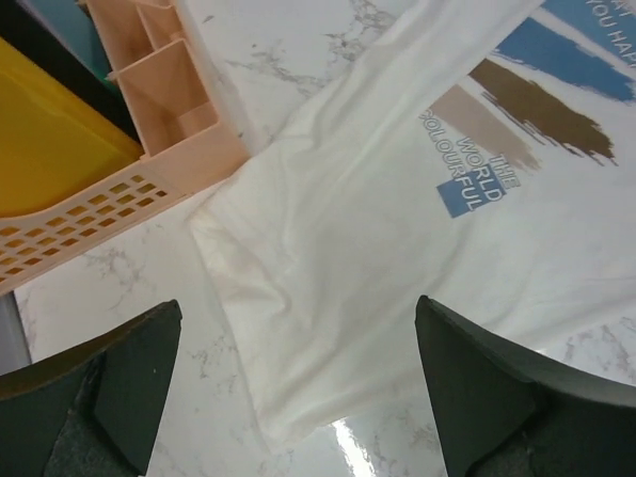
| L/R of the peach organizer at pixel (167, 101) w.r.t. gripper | left |
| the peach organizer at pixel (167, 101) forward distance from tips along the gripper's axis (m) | 0.271 |
